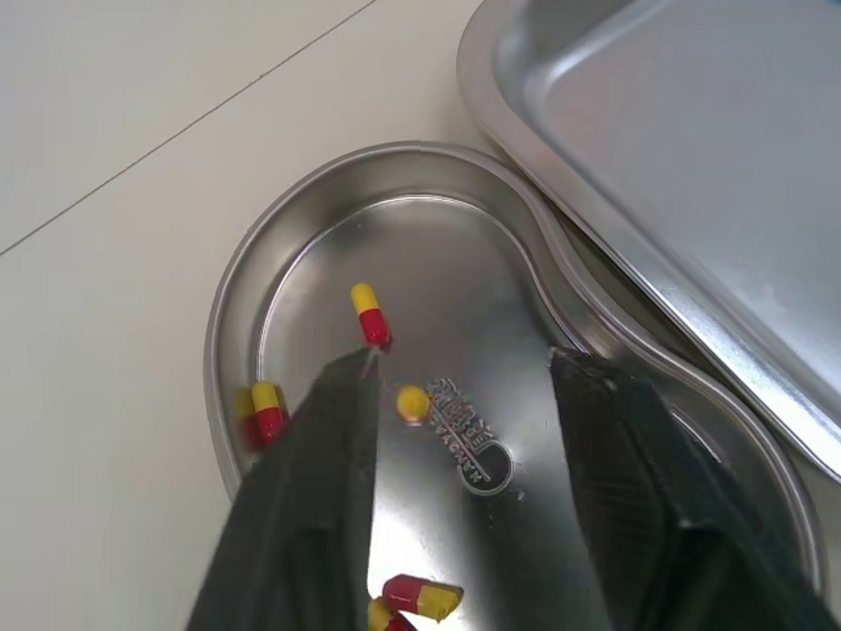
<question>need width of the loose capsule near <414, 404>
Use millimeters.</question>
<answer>11 millimeters.</answer>
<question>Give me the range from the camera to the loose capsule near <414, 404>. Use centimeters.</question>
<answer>15.8 centimeters.</answer>
